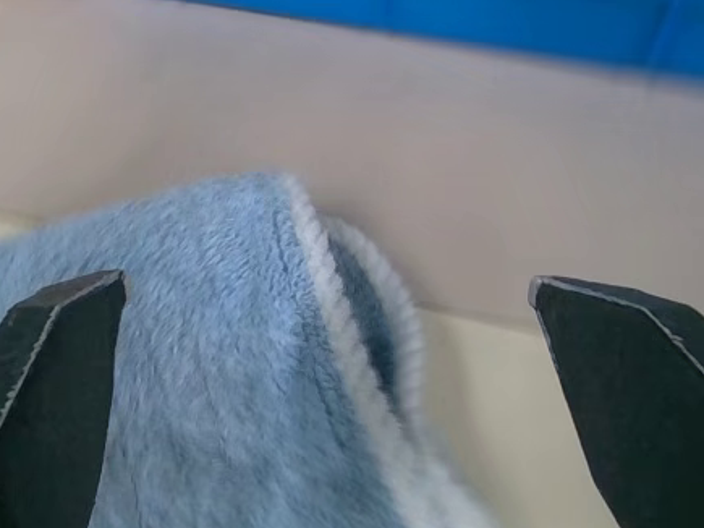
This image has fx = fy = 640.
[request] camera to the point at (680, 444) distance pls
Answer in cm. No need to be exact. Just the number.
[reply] 8
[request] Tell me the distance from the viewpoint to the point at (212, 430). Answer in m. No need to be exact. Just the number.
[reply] 0.17
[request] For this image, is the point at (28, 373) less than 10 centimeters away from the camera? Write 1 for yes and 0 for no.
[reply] 1
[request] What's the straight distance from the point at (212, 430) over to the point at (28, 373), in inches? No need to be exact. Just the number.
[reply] 4
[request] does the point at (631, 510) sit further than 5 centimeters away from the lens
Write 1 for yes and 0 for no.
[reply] 1
